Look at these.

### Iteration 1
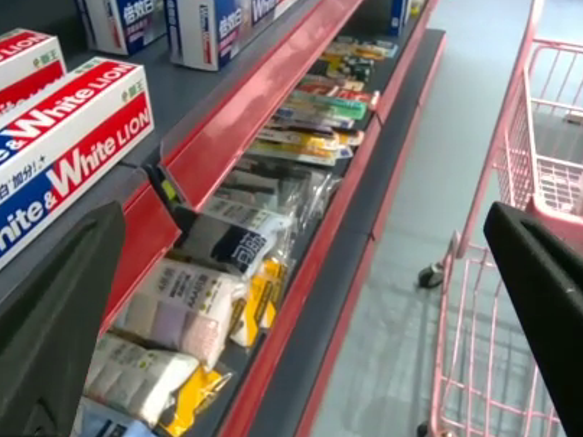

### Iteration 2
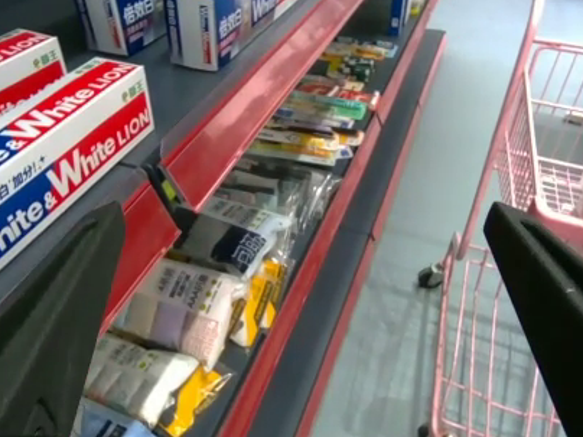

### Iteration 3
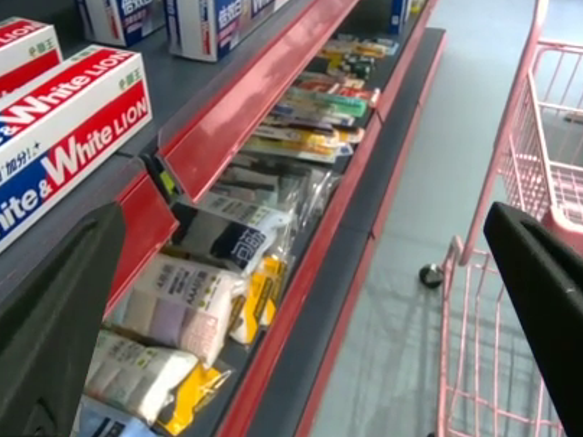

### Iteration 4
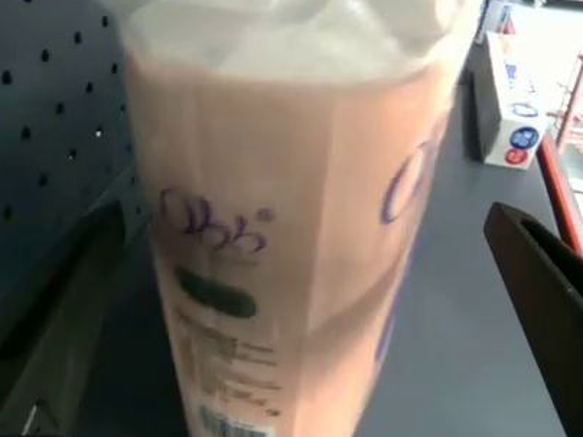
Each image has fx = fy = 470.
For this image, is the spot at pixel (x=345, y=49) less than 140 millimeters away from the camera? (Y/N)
Y
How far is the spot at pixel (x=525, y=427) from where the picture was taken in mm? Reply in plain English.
It's 224 millimeters away.
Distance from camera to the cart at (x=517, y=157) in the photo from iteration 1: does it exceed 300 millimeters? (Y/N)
Y
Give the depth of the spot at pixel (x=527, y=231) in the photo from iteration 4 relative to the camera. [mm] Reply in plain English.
It's about 111 millimeters away.
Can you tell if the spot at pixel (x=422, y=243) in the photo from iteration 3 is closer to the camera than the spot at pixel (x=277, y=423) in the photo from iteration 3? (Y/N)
N
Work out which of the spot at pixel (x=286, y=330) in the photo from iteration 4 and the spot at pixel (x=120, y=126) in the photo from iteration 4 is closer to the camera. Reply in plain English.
That would be the spot at pixel (x=286, y=330) in the photo from iteration 4.
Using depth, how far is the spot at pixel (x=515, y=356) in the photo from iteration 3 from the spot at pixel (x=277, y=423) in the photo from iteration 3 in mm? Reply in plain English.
Around 663 millimeters.
